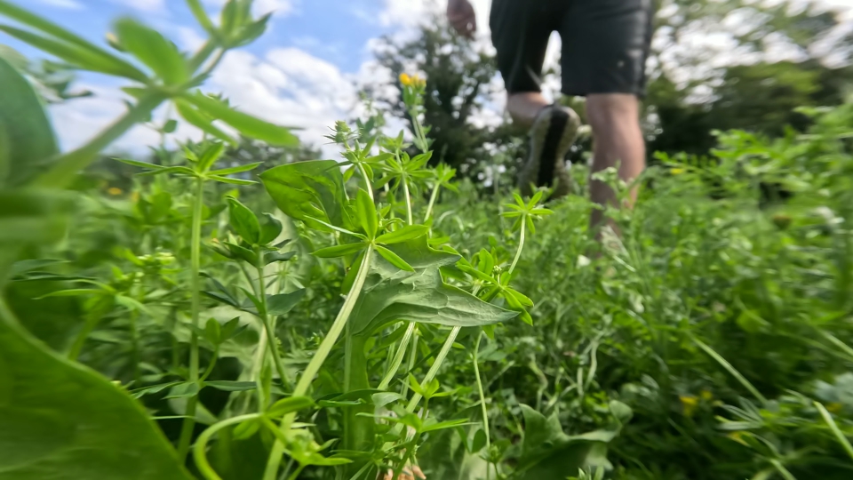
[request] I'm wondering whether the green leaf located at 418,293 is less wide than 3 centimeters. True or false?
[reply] False.
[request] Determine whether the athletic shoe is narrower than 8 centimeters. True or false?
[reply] False.
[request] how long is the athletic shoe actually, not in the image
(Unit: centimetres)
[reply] Approximately 26.8 centimeters.
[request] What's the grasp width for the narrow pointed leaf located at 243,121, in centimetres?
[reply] Approximately 0.5 centimeters.
